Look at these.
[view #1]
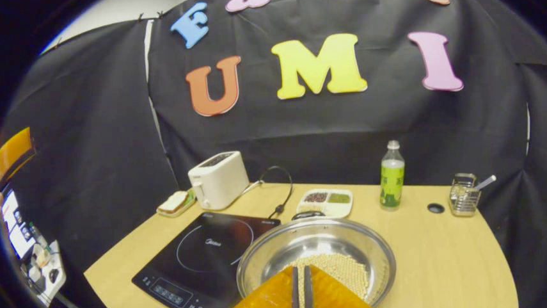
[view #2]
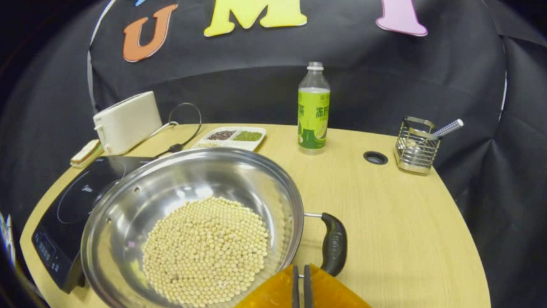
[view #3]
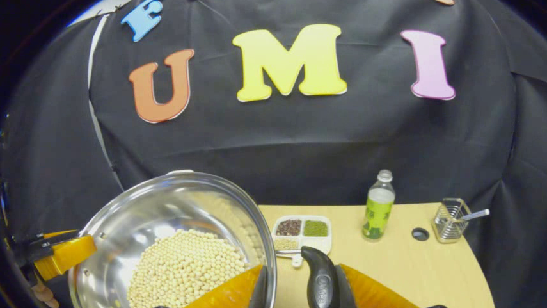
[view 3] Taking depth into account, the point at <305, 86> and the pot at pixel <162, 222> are 23.5 in apart.
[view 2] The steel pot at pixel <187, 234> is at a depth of 9.1 in.
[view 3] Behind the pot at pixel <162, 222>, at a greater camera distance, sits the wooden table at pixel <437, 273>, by 1.9 in.
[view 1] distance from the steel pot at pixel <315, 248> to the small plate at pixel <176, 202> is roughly 21.3 in
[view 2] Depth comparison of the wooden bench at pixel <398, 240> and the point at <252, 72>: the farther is the point at <252, 72>.
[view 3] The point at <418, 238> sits 15.9 in from the camera.
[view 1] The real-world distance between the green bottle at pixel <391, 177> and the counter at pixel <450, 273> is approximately 12.1 in.
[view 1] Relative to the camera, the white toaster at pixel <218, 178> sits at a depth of 25.4 in.
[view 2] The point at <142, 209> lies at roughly 9.9 in from the camera.
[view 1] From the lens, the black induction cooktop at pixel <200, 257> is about 14.6 in away.
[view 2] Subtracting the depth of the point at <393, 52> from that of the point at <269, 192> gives -9.9 in.
